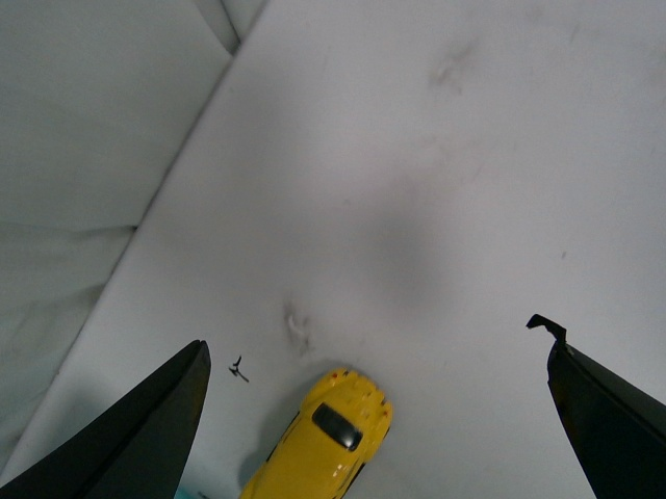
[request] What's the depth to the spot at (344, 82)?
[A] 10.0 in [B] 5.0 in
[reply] [A]
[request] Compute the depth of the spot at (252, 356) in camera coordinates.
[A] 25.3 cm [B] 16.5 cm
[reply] [A]
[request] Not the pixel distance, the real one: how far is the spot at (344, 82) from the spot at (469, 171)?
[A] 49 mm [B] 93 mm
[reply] [B]
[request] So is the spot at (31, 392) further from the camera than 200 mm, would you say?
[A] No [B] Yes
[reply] [B]
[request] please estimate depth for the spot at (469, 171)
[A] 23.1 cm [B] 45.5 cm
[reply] [A]
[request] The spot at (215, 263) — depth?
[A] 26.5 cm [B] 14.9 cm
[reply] [A]
